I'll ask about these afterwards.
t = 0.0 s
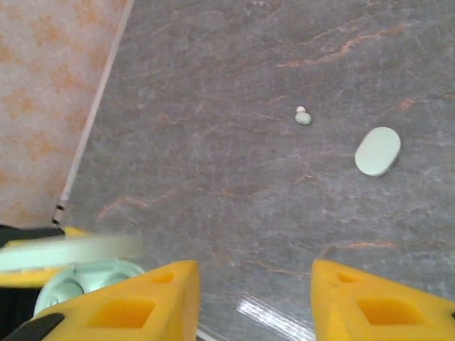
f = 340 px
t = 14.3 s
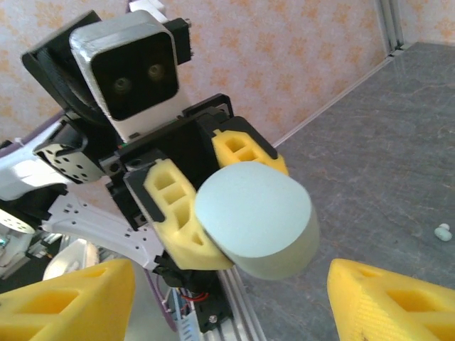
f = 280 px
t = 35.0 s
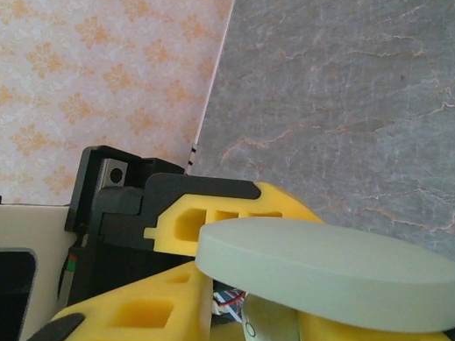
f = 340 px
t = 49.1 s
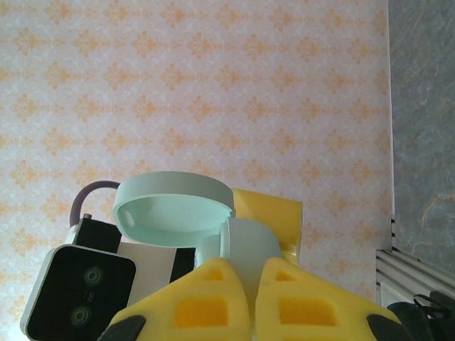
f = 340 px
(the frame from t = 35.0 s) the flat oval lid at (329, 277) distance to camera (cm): 5.7
